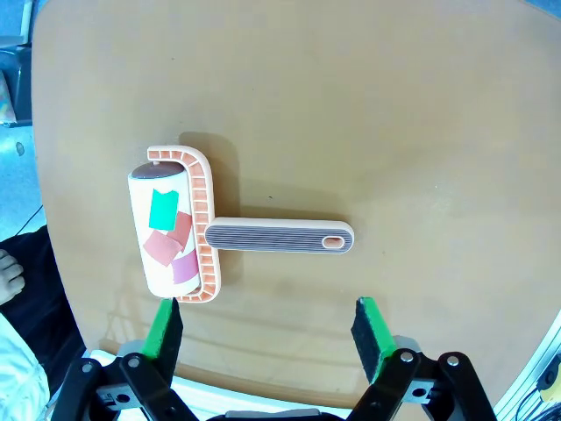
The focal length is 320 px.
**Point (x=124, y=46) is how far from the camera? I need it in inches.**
9.0

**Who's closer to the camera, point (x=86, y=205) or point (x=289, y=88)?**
point (x=289, y=88)

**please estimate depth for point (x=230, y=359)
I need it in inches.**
13.7

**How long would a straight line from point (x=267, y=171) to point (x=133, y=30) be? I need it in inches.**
6.9

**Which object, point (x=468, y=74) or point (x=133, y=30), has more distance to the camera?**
point (x=133, y=30)

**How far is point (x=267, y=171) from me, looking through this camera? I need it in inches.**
10.0

